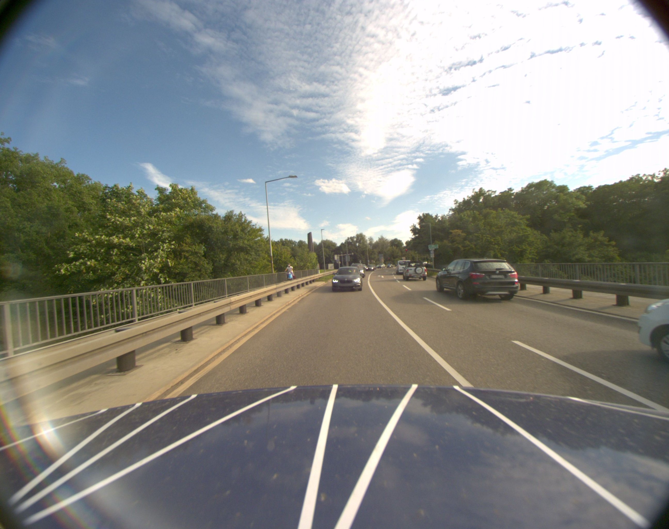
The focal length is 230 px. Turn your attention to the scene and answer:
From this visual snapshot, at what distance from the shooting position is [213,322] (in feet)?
16.8

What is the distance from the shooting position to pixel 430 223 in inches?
1687

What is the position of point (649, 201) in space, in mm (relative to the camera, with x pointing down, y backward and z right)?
(-11264, -40581, 54204)

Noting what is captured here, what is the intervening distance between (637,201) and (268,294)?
2789 inches

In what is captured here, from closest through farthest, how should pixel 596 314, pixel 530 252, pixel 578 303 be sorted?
1. pixel 596 314
2. pixel 578 303
3. pixel 530 252

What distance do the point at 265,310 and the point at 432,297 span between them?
7434mm

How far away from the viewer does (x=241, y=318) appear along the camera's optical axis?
7159 millimetres

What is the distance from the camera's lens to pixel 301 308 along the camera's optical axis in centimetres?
907

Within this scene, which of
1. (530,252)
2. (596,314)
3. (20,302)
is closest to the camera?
(596,314)

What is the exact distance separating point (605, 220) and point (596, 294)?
2402 inches

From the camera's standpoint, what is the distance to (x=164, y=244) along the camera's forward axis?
641 inches

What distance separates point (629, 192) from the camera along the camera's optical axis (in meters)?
43.6

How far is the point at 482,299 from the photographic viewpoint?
9.95 meters

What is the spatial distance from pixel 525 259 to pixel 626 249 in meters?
28.6

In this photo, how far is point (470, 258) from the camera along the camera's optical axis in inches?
1401

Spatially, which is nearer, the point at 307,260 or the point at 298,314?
the point at 298,314

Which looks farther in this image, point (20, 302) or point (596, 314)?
point (20, 302)

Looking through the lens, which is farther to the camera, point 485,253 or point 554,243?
point 554,243

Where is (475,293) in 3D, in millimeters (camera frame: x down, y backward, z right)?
(952, -8482, 5038)

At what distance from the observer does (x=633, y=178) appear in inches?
1802

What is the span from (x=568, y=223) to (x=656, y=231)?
10.5 m

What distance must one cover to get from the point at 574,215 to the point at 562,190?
5.24 m

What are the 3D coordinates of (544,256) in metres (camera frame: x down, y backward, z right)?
(-1.46, -34.03, 30.27)
